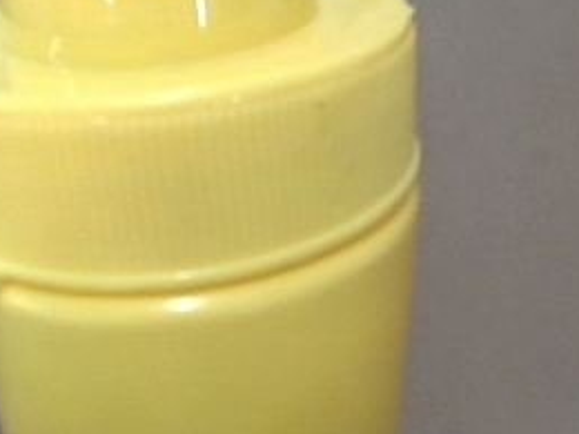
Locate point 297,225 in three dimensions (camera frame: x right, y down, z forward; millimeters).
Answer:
(1, 1, 87)

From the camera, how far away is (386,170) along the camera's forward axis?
93 mm

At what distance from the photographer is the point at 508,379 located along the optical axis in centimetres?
37.6

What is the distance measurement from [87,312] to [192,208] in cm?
1.6

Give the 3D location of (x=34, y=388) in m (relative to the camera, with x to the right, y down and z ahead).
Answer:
(-0.029, 0.019, 0.098)

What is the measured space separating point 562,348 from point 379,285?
0.996 feet

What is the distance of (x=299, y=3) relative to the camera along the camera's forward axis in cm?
9.1

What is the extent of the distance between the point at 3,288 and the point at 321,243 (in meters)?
0.034

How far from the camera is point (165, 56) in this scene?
8.4cm

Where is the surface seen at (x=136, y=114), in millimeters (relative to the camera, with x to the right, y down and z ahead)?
(-14, -10, 80)

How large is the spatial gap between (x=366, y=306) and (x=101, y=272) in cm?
3.0

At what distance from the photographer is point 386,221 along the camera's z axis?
96 mm

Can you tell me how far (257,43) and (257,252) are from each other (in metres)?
0.021

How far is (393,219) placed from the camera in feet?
0.322

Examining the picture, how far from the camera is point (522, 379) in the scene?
375 mm

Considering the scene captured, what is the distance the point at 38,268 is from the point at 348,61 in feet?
0.124

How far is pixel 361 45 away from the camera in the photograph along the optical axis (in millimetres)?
89

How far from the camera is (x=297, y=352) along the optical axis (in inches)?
3.68
